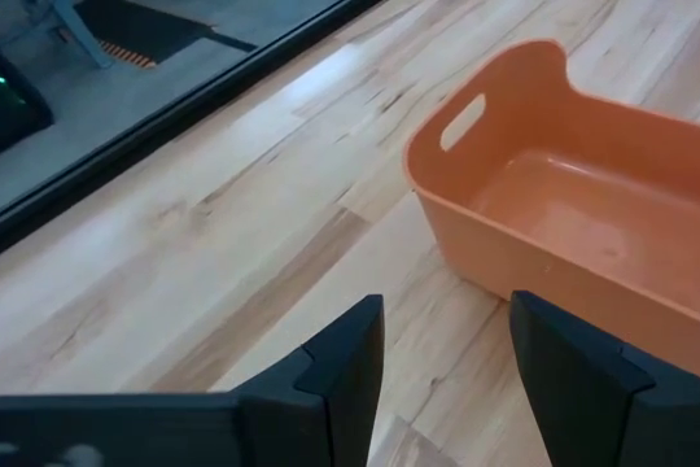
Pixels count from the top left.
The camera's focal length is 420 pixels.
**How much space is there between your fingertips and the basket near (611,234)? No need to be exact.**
0.19 metres

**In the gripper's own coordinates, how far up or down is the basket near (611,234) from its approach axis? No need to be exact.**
0.03 metres down

